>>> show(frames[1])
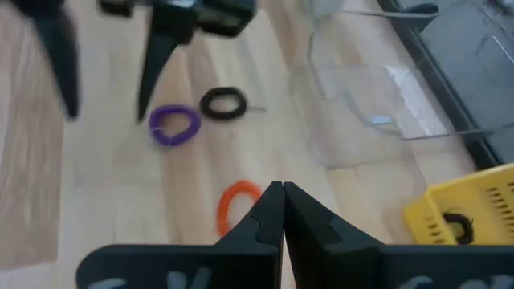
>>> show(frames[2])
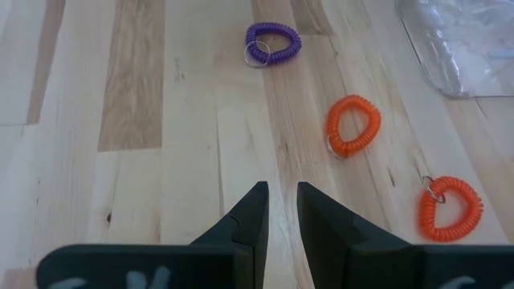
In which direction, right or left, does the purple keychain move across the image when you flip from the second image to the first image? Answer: left
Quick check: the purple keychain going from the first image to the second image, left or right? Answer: right
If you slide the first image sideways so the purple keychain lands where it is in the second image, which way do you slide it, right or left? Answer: right
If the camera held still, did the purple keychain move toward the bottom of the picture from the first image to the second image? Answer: no
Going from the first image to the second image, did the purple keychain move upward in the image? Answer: yes
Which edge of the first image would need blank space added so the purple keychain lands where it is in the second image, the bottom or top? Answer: bottom
